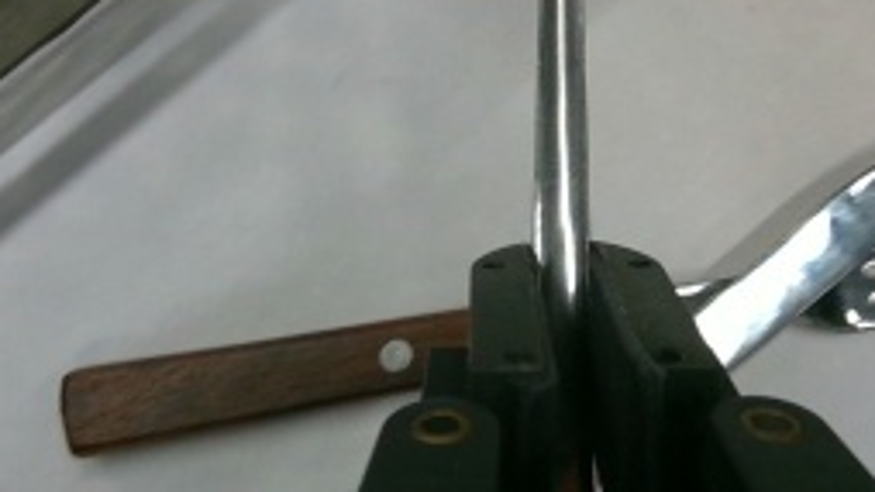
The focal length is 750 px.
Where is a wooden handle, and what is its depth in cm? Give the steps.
Pixel: (142, 400)
Edges: (261, 342), (272, 410)
Span in the image = sqrt((272 - 261)^2 + (410 - 342)^2) = 69 px
True span ≈ 1.3 cm
Depth = focal length * true span / span in the image = 750 * 1.3 / 69 = 14.1 cm
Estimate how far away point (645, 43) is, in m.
0.168
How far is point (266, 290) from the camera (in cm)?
15.0
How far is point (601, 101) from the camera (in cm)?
16.5
